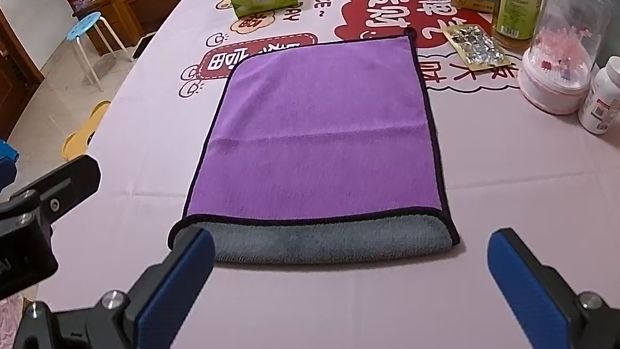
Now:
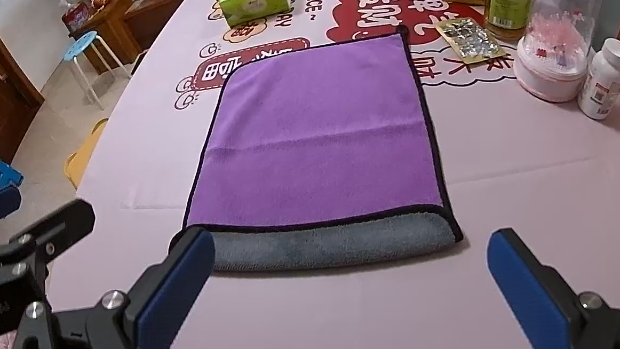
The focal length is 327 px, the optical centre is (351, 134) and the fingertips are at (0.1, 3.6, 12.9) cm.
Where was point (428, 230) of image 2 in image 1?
[426, 232]
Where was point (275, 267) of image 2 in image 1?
[274, 260]
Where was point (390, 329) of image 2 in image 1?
[385, 327]
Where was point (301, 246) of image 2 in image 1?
[301, 241]
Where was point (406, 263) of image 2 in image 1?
[404, 263]
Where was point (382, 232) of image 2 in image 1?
[382, 232]
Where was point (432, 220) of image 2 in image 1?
[431, 222]
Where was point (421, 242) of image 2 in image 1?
[419, 244]
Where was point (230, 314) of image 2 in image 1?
[228, 308]
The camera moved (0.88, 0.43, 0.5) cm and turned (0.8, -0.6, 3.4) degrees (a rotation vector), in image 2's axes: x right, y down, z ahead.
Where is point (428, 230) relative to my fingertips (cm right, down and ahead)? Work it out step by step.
Same point in image 1: (426, 232)
Lens distortion: small
Corrected for the turn = (426, 232) rotated by (-0.8, 0.6, -3.4) degrees = (436, 232)
Parallax in x = 436 − 428 = 8 px, too small to triangulate
Estimated depth ≈ 28.6 cm
Right of the camera ≈ 7.0 cm
Down from the camera ≈ 8.8 cm
From the fingertips = (right, down, depth) − fingertips = (7.0, 8.8, 28.6) − (0.1, 3.6, 12.9) = (6.9, 5.2, 15.7) cm
Between the fingers? no
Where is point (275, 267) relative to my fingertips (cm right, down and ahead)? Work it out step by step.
Same point in image 1: (274, 260)
Lens distortion: too large to triangulate
Estimated depth ≈ 28.8 cm
Right of the camera ≈ -7.3 cm
Down from the camera ≈ 12.6 cm
From the fingertips = (right, down, depth) − fingertips = (-7.3, 12.6, 28.8) − (0.1, 3.6, 12.9) = (-7.4, 9.0, 15.9) cm
Between the fingers? no
